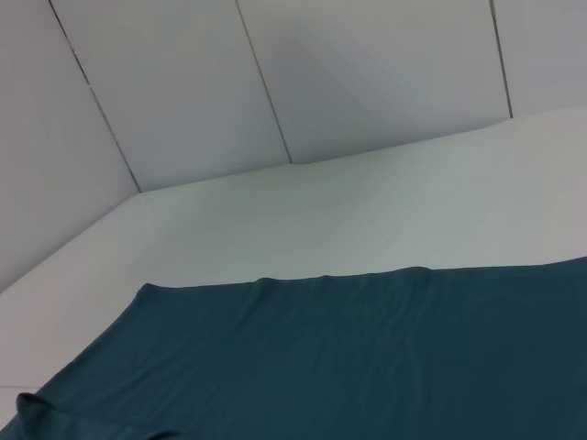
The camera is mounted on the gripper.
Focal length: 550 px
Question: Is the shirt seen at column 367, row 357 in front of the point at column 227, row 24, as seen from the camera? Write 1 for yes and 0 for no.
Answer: 1

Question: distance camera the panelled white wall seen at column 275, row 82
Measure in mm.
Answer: Maybe 973 millimetres.

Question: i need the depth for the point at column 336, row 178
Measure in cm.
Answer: The depth is 89.5 centimetres.

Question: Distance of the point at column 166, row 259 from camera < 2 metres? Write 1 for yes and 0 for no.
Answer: 1

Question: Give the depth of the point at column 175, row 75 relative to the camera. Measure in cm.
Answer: The point at column 175, row 75 sits about 104.2 centimetres away.

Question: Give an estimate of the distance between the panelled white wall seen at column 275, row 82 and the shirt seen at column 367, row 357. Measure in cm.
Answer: I get 62.8 centimetres.

